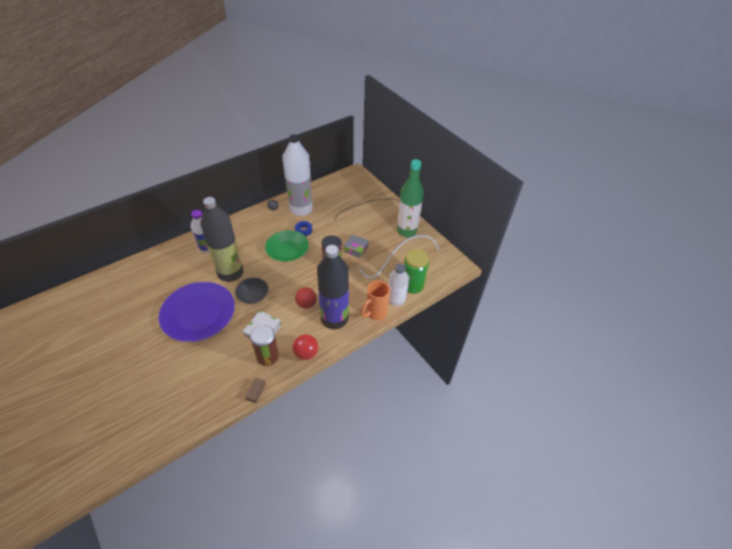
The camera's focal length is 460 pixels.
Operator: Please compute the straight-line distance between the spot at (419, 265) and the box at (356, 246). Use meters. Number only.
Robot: 0.28
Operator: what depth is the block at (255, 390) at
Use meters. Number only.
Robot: 1.25
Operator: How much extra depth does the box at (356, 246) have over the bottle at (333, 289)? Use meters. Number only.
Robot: 0.33
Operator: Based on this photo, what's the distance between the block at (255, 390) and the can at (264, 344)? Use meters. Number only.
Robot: 0.13
